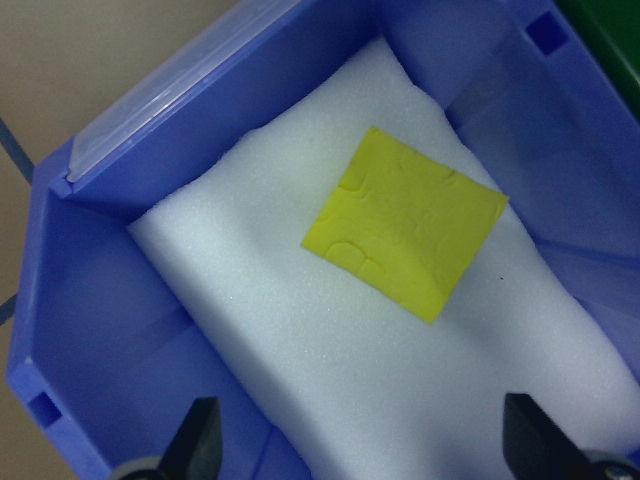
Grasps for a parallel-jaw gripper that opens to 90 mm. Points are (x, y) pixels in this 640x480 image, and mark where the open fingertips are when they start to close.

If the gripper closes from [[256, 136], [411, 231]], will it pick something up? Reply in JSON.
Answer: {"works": false, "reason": "finger_hits_object"}

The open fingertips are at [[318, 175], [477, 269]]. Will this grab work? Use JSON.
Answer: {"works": true}

